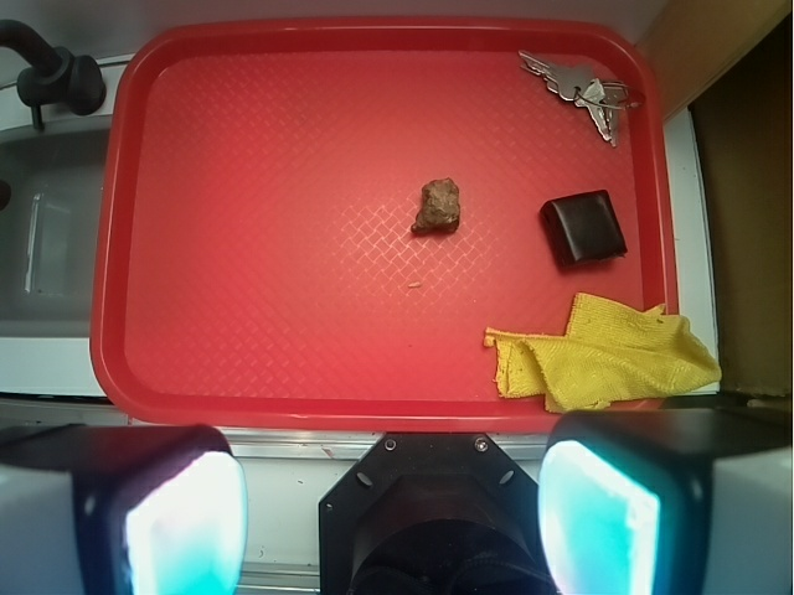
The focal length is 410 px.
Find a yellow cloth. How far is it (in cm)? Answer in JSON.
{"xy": [603, 358], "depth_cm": 27.5}
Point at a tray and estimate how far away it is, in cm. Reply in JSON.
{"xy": [372, 405], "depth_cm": 28.6}
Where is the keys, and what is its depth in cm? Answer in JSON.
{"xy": [582, 88], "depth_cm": 30.5}
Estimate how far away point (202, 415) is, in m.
0.280
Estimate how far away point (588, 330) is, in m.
0.288
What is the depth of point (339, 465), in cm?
28.6
